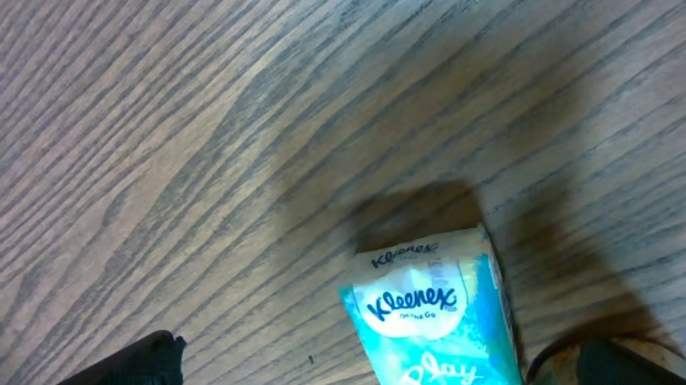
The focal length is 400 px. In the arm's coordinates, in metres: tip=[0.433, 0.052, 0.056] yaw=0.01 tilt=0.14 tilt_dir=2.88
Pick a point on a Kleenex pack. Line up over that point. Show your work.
Kleenex pack: at (421, 293)
Spot straight below the gripper: (404, 272)
Offset right in the picture: about 0.006 m
Offset up in the picture: about -0.006 m
Picture right, in the arm's axes = (cos(yaw), sin(yaw)) = (cos(0.01), sin(0.01)) = (1.000, 0.010)
Picture up, in the arm's axes = (-sin(yaw), cos(yaw)) = (-0.010, 1.000)
Move = offset right * picture right + offset up * picture up = 0.006 * (1.000, 0.010) + (-0.006) * (-0.010, 1.000) = (0.006, -0.006) m
Target = tip + move = (0.433, 0.052) + (0.006, -0.006) = (0.439, 0.046) m
Length of the move = sqrt(0.006^2 + (-0.006)^2) = 0.008 m
Lined up before moving (within 0.02 m)? 0.008 < 0.02, so yes
